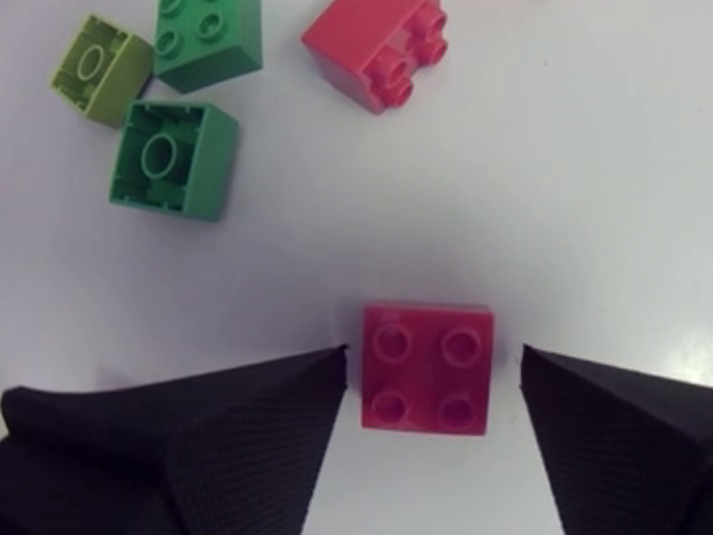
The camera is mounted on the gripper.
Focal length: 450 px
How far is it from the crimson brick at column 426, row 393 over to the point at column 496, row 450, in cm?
approximately 4 centimeters
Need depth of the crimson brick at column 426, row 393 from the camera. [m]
approximately 0.11 meters
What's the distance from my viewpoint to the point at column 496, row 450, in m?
approximately 0.12 meters
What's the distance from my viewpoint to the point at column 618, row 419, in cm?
approximately 6 centimeters
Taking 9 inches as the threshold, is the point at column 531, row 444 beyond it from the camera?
no
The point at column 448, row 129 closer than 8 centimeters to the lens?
no
